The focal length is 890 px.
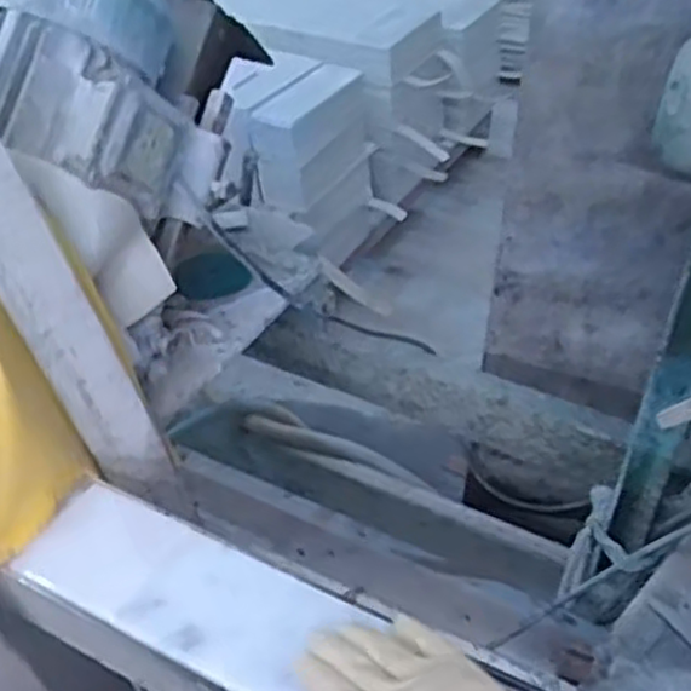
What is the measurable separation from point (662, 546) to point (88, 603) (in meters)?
0.687

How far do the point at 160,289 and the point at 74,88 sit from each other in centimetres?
18.5

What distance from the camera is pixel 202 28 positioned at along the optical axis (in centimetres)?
89.5

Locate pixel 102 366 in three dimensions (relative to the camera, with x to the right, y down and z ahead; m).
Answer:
(-0.213, 0.019, 0.784)

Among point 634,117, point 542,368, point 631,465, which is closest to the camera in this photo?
point 631,465

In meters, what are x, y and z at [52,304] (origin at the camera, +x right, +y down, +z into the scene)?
(-0.242, -0.033, 0.743)

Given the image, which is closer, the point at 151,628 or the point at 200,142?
the point at 151,628

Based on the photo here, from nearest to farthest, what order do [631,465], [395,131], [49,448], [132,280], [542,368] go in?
[49,448] → [132,280] → [631,465] → [542,368] → [395,131]

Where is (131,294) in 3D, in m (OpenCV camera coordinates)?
(-0.197, -0.046, 0.824)

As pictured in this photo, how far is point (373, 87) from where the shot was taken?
208.6cm

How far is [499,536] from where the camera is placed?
147.3 cm

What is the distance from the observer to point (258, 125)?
1827 mm

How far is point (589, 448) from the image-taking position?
123.5 cm

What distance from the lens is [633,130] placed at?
1.207m

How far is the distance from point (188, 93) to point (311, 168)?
1028mm

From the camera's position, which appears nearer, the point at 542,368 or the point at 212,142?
the point at 212,142

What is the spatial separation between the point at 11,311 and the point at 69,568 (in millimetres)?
211

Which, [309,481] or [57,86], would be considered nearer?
[57,86]

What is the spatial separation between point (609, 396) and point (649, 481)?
0.490 metres

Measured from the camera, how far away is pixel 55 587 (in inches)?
26.73

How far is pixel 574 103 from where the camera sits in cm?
121.2

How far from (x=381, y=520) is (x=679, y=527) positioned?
2.046ft

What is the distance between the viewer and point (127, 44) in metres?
0.790
